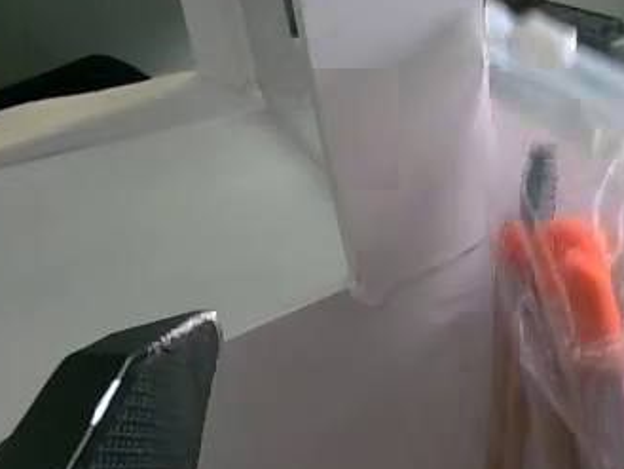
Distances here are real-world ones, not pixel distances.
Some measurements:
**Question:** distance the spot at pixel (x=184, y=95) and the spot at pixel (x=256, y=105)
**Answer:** ~0.028m.

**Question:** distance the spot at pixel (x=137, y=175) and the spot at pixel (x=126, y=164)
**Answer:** ~0.012m.

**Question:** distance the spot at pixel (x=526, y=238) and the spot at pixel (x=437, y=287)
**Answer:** ~0.025m.

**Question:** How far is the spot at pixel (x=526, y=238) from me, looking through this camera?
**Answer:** ~0.176m.

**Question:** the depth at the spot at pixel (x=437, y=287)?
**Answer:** ~0.176m.

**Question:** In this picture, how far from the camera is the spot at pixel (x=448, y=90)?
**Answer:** ~0.155m.

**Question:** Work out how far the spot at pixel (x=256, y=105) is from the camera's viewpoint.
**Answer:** ~0.301m.

